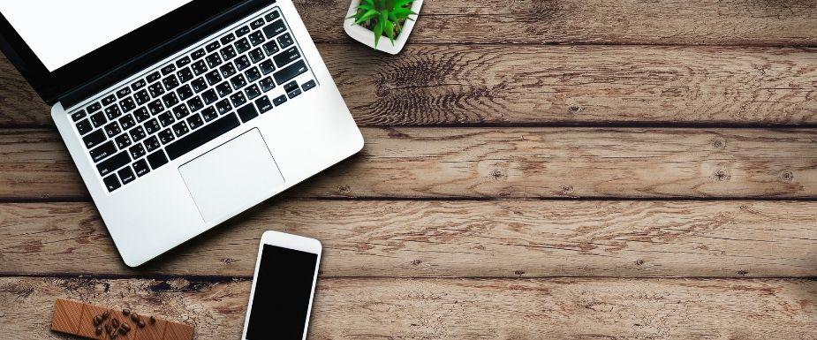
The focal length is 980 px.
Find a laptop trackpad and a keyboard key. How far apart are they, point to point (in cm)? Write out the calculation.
Laptop trackpad: at (232, 177), depth: about 113.6 cm
Keyboard key: at (202, 136), depth: about 112.2 cm
Gap in the image plane: about 5.6 cm
Depth gap = 113.6 - 112.2 = 1.4 cm
Straight-line distance = sqrt(gap in the image plane^2 + depth gap^2) = sqrt(5.6^2 + 1.4^2) = 5.8 cm
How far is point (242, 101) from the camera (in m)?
1.124
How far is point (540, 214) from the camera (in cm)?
118.1
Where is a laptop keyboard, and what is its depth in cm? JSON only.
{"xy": [192, 99], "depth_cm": 112.0}
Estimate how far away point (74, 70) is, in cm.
108.1
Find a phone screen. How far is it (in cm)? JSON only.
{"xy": [282, 294], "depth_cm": 115.8}
